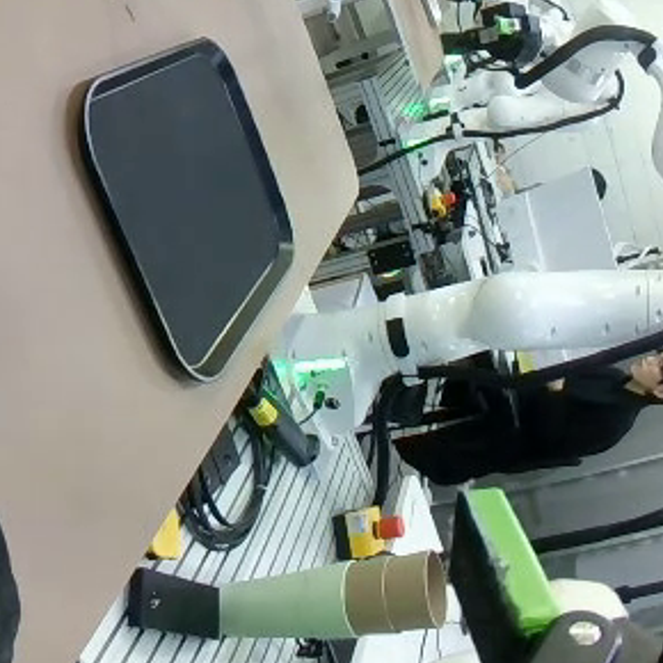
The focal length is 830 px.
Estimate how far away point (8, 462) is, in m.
0.45
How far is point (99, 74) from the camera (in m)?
0.68
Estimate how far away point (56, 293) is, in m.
0.54
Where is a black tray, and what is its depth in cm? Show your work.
Pixel: (174, 156)
Edges: (138, 64), (245, 332)
Size in the image = √((245 − 138)² + (332 − 64)²) = 289 px
Real size ≈ 27.3 cm
Depth = focal length × real size ÷ size in the image = 830 × 27.3 ÷ 289 = 78.4 cm
